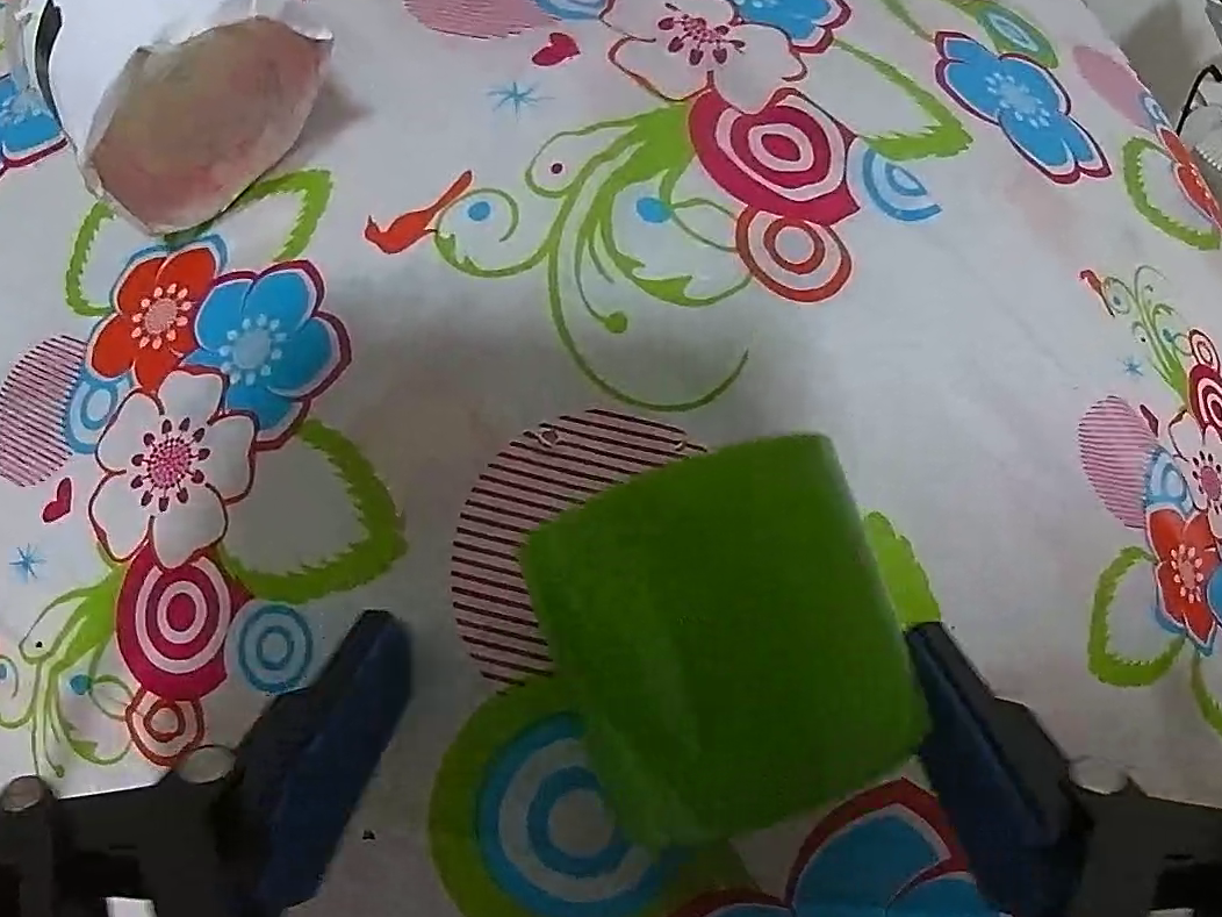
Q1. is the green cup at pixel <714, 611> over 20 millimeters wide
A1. yes

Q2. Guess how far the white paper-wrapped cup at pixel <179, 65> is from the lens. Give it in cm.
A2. Maybe 10.2 centimeters.

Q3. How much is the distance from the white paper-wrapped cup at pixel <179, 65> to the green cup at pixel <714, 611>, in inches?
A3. Best guess: 5.3 inches.

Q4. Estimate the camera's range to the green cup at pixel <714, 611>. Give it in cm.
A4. Close to 8.6 centimeters.

